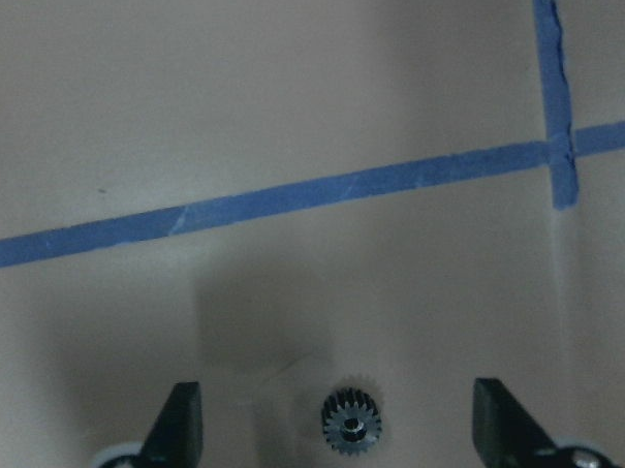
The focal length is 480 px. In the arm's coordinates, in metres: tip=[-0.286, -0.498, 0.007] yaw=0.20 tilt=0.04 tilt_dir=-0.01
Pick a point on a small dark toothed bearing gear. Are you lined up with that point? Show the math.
Small dark toothed bearing gear: at (350, 423)
Where the gripper would land: (328, 366)
Error right in the picture ≈ 0.008 m
Error up in the picture ≈ -0.020 m
Picture right, in the arm's axes = (cos(yaw), sin(yaw)) = (cos(0.20), sin(0.20)) = (0.980, 0.199)
Picture up, in the arm's axes = (-sin(yaw), cos(yaw)) = (-0.199, 0.980)
Move = error right · picture right + error up · picture up = 0.008 · (0.980, 0.199) + (-0.020) · (-0.199, 0.980) = (0.012, -0.018) m
Goal = tip + move = (-0.286, -0.498) + (0.012, -0.018) = (-0.274, -0.516) m
Length of the move = √(0.012² + (-0.018)²) = 0.022 m
Lined up (within 0.02 m)? 0.022 ≥ 0.02, so no
